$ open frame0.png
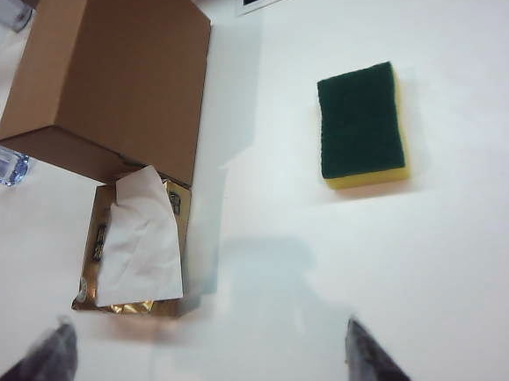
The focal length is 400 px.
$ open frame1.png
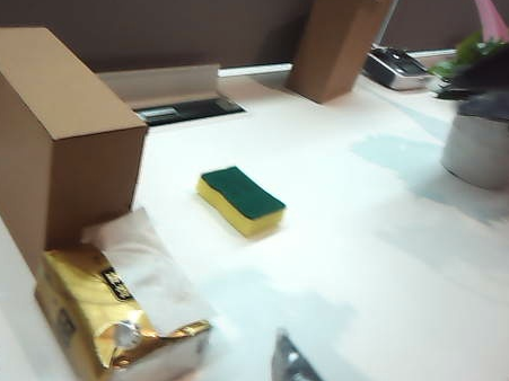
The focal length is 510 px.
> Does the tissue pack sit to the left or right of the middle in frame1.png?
Left.
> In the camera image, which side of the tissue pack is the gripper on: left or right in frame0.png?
Right.
